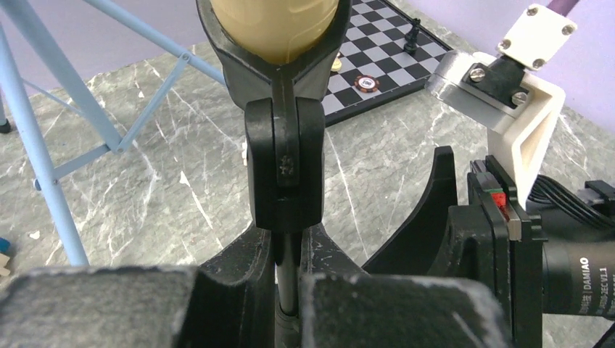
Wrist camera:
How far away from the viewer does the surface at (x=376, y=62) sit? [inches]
21.4in
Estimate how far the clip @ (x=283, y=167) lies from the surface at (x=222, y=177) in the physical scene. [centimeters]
35.9cm
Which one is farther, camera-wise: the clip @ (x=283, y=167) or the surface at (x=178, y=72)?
the surface at (x=178, y=72)
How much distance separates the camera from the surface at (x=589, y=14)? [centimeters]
48.3cm
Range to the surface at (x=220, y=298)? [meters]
0.040m
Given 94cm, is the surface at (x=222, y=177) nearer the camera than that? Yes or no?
yes
